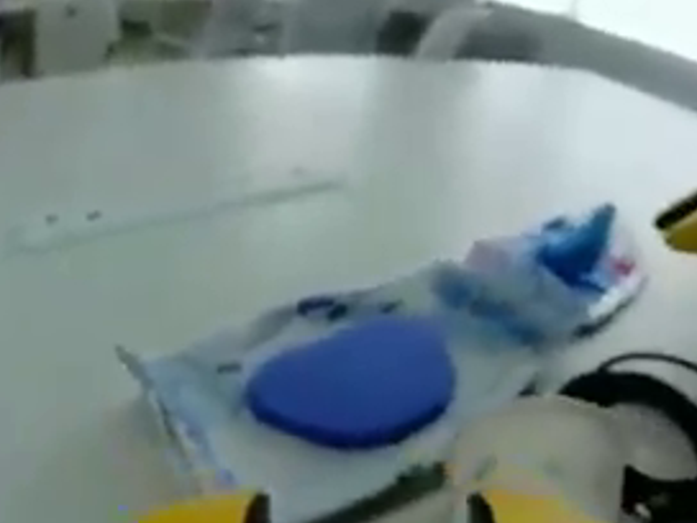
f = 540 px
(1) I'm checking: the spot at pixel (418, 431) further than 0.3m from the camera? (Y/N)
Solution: N
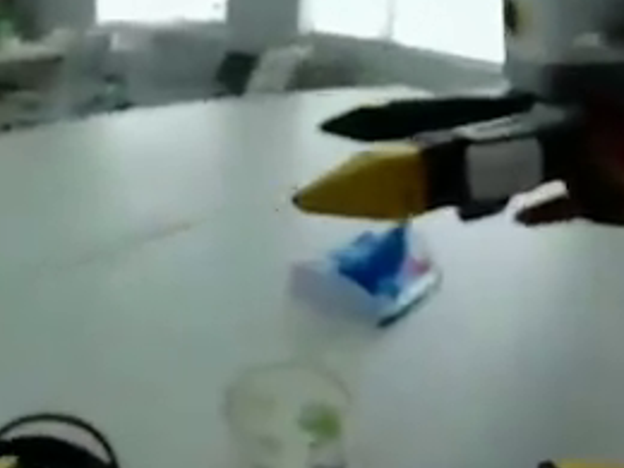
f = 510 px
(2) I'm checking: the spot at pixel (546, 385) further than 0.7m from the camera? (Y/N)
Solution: N
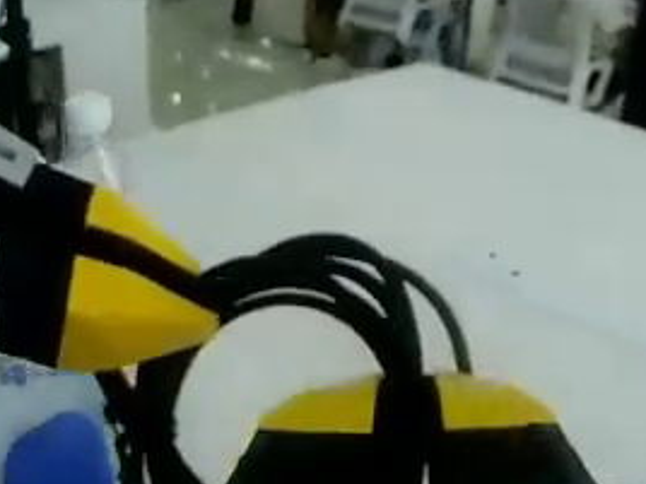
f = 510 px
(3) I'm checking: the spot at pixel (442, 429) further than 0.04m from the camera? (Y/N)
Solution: Y
